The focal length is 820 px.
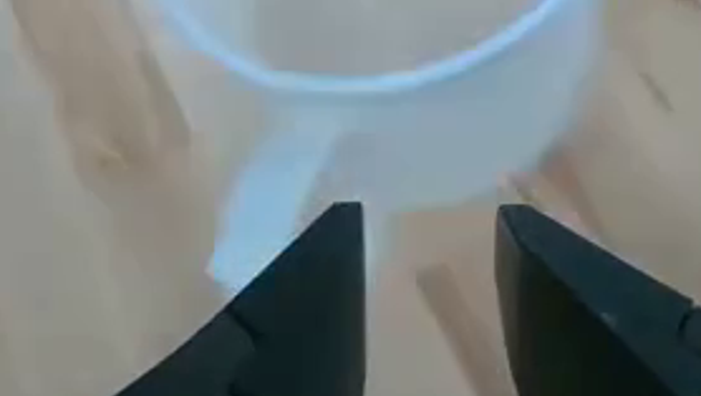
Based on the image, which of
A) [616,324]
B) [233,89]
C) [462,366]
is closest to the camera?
[616,324]

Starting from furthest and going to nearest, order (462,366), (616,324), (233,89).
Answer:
1. (233,89)
2. (462,366)
3. (616,324)

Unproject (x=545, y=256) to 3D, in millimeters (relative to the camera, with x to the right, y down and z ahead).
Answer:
(21, 6, 90)

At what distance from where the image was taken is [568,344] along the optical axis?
8.4cm

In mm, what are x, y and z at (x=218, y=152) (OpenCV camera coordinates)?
(-47, -17, 294)

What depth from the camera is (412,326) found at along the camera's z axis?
0.27 metres

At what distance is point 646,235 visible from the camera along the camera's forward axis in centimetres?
25.9

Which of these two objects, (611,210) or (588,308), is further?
(611,210)

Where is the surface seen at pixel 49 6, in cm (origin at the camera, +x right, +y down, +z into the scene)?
(-12.0, -7.7, 32.3)

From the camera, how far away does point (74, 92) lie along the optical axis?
0.31 m

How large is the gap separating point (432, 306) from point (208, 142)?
0.10 meters

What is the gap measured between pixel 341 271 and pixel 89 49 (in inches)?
10.19

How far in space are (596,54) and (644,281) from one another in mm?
208

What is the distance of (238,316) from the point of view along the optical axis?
74 millimetres

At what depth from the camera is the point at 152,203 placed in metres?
0.29

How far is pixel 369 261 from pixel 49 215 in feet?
0.39

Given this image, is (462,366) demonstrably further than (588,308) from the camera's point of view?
Yes

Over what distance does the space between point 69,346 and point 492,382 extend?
0.14 metres

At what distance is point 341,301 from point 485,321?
190 millimetres

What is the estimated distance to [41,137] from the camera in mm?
309

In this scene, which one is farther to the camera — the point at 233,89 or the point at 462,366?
the point at 233,89

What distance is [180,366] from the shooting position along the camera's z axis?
0.07m

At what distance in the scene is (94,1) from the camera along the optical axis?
320mm
